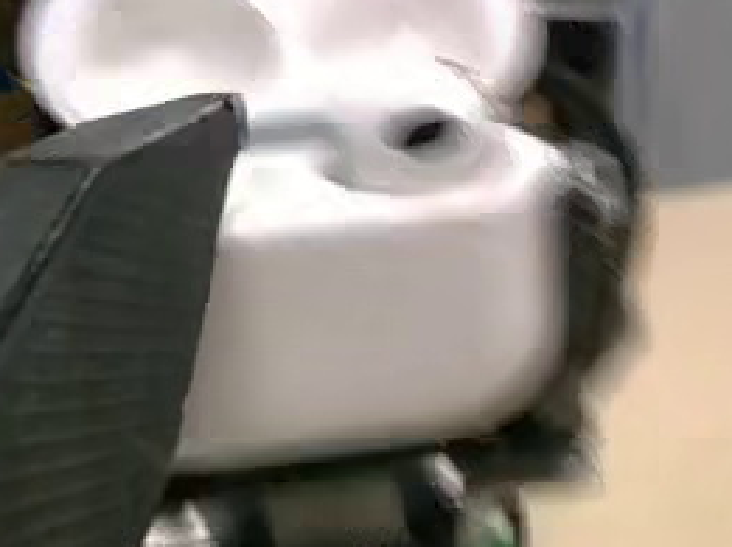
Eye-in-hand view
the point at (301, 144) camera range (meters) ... 0.146
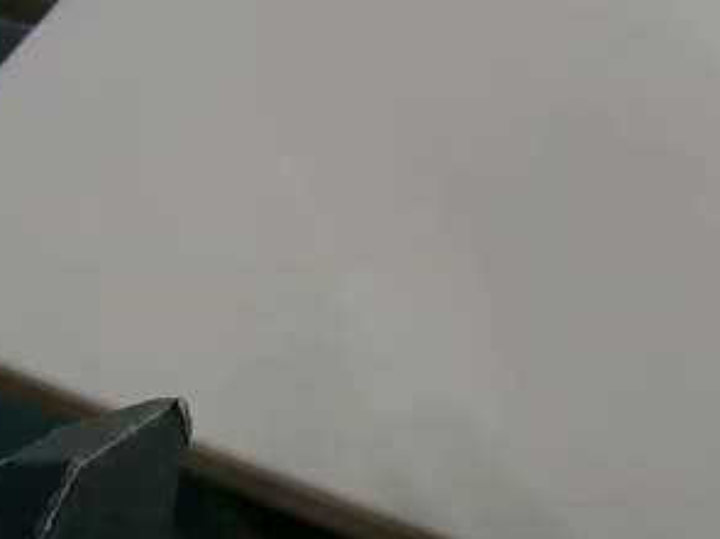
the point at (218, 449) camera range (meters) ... 0.172
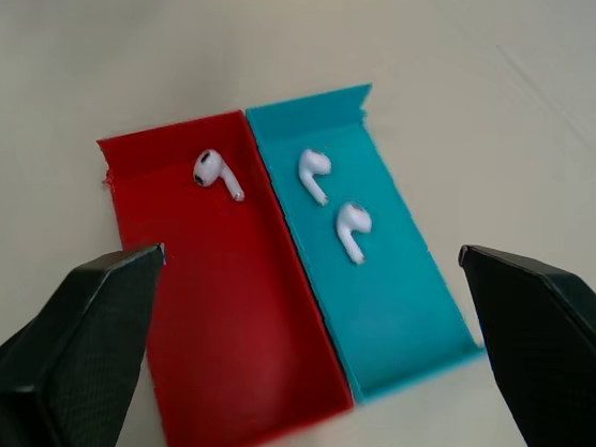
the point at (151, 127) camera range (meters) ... 0.261
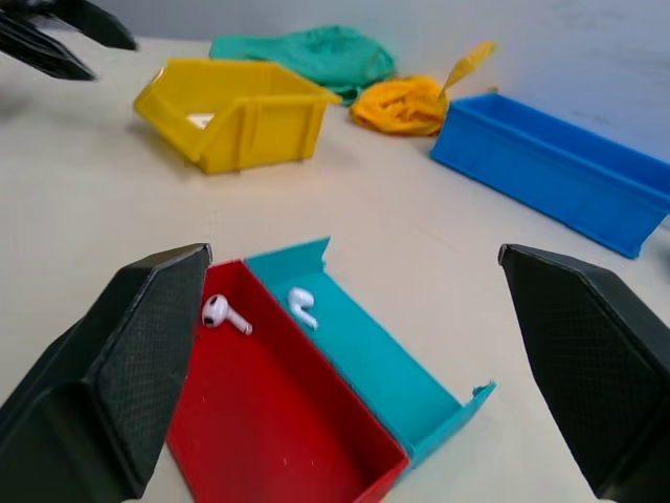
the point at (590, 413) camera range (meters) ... 0.067
